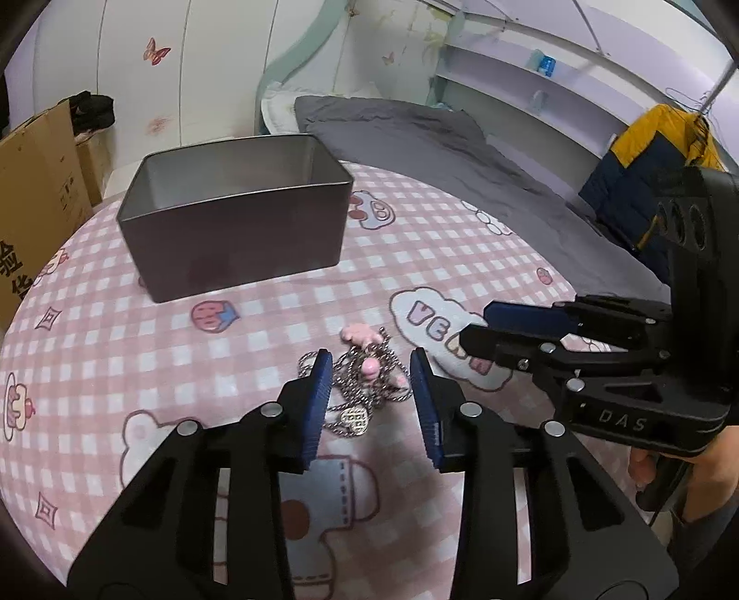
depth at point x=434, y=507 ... 10.5 centimeters
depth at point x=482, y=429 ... 6.6 centimeters
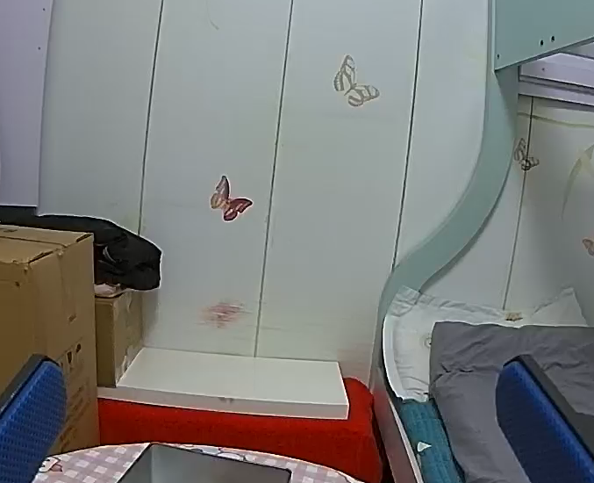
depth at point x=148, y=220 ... 161.1 centimeters
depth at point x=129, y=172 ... 158.3 centimeters
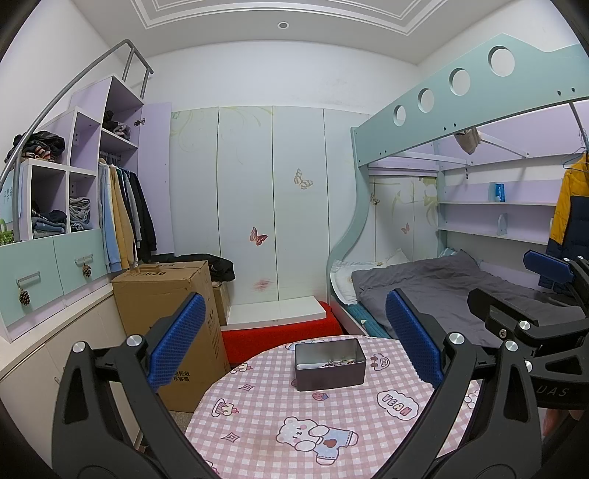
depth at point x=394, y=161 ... 165.8 centimeters
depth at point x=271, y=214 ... 157.2 centimeters
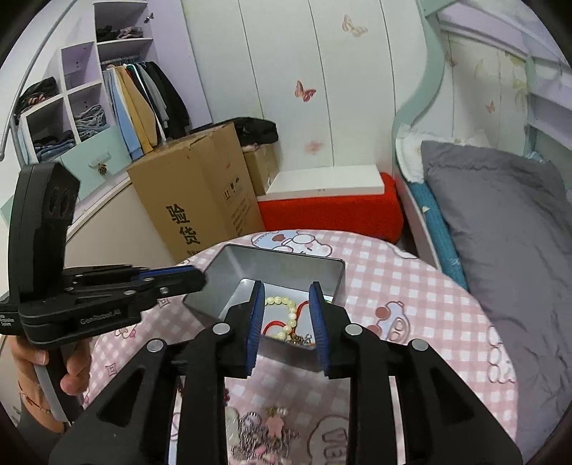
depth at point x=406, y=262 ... 26.3 centimeters
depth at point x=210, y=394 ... 4.7 centimeters
